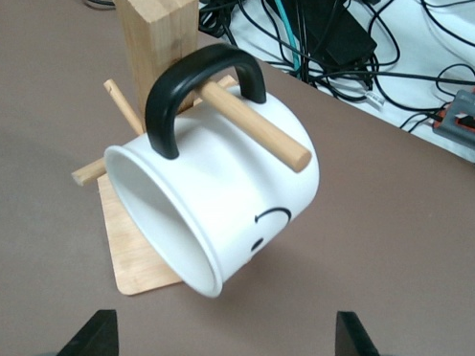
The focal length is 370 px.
Input: How does the arm need to move the fingertips, in the gripper frame, to reach the cup at (217, 203)?
A: left by 0 cm; down by 6 cm; forward by 1 cm
B: left by 0 cm; up by 6 cm; forward by 1 cm
Output: B
Input: Along the hand's own axes, what displacement gets it to the upright post at (156, 16)?
A: left by 2 cm; up by 13 cm; back by 1 cm
B: right by 2 cm; down by 13 cm; back by 1 cm
C: right by 2 cm; up by 13 cm; back by 1 cm
D: left by 2 cm; down by 13 cm; back by 1 cm
Output: A
